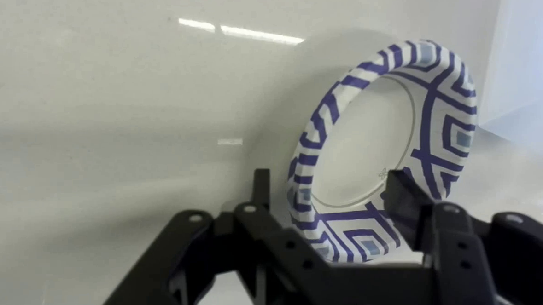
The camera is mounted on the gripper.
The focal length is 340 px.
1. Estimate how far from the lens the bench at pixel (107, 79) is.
Maybe 5.9 inches.
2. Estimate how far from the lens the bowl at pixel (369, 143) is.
Maybe 9.6 inches.
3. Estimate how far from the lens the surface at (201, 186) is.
Maybe 7.6 inches.
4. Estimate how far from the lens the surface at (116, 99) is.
Maybe 6.1 inches.
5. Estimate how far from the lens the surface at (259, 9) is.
Maybe 6.7 inches.
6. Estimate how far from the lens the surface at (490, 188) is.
Maybe 14.1 inches.
